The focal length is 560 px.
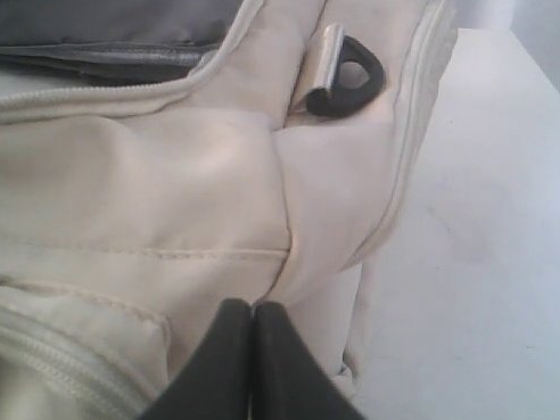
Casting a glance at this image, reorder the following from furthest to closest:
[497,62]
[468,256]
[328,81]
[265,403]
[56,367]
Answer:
[497,62] → [468,256] → [328,81] → [56,367] → [265,403]

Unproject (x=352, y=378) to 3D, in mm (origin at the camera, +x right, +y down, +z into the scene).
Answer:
(35, 82, 279)

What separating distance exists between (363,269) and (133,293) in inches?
9.20

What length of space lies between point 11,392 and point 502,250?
0.33m

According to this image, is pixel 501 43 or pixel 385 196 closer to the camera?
pixel 385 196

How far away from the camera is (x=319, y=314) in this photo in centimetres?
31.4

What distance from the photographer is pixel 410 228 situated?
0.39 m

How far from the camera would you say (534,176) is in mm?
455

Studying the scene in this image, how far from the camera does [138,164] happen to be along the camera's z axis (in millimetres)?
155

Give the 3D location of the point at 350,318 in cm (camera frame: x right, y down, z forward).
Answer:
(3.9, 6.0, 31.6)

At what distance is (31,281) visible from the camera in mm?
140

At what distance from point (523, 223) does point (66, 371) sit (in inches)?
14.08

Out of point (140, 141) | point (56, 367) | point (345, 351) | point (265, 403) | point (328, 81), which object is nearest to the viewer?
point (265, 403)

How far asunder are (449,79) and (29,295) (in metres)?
0.53

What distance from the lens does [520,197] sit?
1.417 ft

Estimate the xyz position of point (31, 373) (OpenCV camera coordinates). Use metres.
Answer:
(-0.058, 0.038, 0.130)

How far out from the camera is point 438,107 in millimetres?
539

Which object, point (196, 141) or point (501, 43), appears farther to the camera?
point (501, 43)

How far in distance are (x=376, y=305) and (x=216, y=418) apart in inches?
10.71

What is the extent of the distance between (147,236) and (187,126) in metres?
0.04

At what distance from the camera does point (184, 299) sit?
0.14m

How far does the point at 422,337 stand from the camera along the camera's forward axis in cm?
32.1

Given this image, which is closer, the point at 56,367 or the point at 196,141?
the point at 56,367
